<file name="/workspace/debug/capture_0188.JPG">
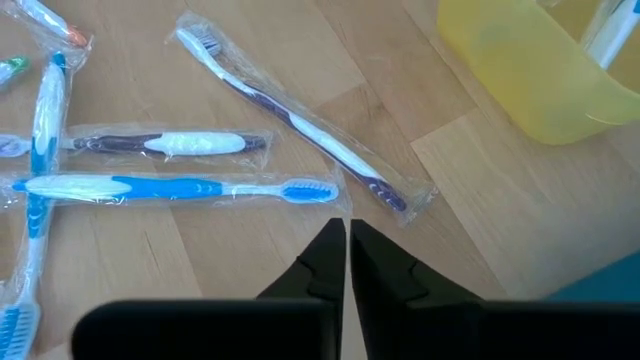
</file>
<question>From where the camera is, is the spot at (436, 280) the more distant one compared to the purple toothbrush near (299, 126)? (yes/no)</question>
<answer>No</answer>
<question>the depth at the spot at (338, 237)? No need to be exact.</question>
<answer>9 cm</answer>
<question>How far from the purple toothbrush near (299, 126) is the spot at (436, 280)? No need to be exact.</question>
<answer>14 cm</answer>
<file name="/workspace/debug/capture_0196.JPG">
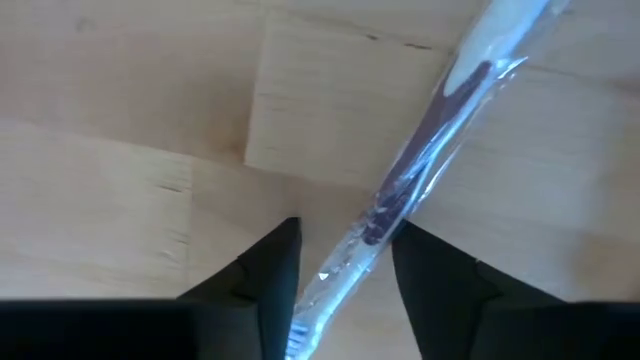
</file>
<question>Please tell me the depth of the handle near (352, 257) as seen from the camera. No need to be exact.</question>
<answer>11 cm</answer>
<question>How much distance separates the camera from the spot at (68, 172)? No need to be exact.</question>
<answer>10 cm</answer>
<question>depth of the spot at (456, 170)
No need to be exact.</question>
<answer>10 cm</answer>
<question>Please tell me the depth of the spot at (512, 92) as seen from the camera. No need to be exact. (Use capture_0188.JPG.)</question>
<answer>17 cm</answer>
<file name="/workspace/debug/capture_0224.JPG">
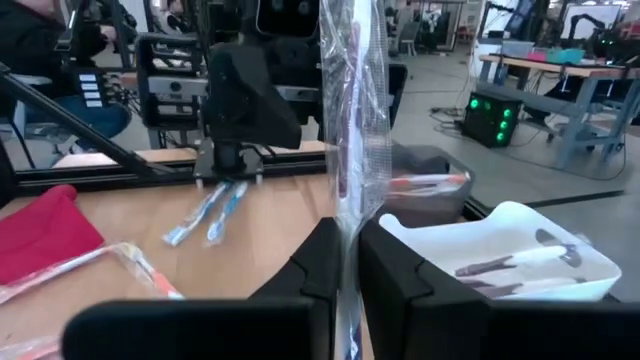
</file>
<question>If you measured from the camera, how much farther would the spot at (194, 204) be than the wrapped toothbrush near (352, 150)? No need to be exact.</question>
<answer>43 cm</answer>
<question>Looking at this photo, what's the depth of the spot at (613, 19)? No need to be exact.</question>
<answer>310 cm</answer>
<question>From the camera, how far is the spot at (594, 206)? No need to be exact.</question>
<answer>223 cm</answer>
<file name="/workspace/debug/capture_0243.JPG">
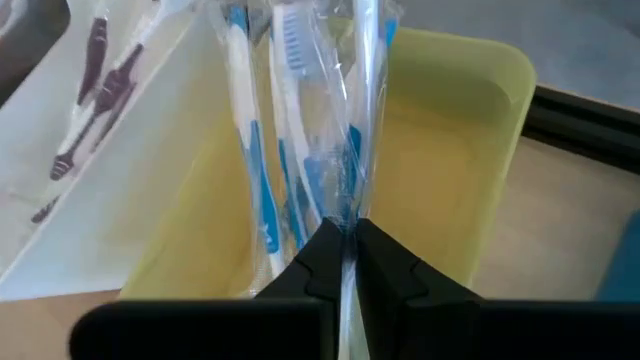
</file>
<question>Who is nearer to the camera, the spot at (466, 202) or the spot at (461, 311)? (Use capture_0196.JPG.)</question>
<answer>The spot at (461, 311)</answer>
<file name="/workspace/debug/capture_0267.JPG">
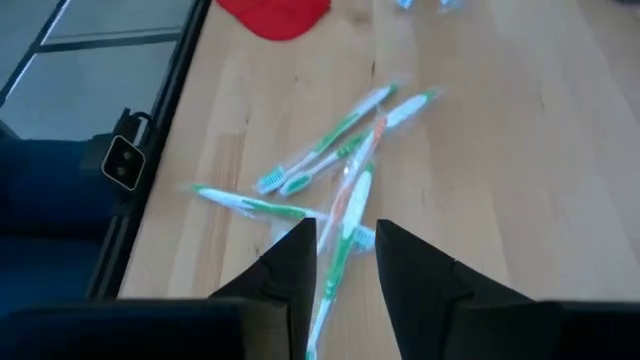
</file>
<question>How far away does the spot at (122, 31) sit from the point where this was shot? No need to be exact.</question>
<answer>177 cm</answer>
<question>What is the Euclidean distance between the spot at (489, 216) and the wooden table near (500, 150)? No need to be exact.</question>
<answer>7 cm</answer>
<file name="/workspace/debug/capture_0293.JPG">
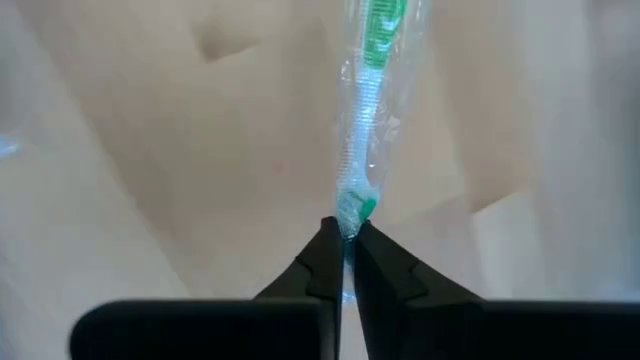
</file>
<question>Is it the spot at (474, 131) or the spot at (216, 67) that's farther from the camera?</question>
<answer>The spot at (474, 131)</answer>
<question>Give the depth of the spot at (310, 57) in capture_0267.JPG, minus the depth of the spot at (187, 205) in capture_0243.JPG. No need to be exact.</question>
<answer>24 cm</answer>
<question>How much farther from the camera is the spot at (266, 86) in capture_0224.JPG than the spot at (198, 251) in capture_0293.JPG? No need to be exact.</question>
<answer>4 cm</answer>
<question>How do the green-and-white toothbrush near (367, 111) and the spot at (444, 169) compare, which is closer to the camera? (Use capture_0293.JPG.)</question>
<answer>The green-and-white toothbrush near (367, 111)</answer>
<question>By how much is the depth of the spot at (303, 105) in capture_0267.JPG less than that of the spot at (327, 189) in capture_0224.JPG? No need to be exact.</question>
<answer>24 cm</answer>
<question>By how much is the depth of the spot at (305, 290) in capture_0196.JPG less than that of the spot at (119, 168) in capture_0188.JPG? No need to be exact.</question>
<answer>9 cm</answer>
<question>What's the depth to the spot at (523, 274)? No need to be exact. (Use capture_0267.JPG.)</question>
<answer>25 cm</answer>
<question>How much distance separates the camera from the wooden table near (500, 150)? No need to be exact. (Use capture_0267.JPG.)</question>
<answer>30 cm</answer>
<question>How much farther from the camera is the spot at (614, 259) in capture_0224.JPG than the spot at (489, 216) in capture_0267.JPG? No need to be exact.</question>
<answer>145 cm</answer>
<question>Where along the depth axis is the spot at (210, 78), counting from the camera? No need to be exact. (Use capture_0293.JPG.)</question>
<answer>12 cm</answer>
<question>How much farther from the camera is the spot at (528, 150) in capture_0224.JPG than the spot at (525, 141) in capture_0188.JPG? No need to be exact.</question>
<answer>301 cm</answer>
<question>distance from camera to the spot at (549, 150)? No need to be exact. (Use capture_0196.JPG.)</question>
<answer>10 cm</answer>
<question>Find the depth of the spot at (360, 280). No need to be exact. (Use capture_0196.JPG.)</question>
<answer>11 cm</answer>
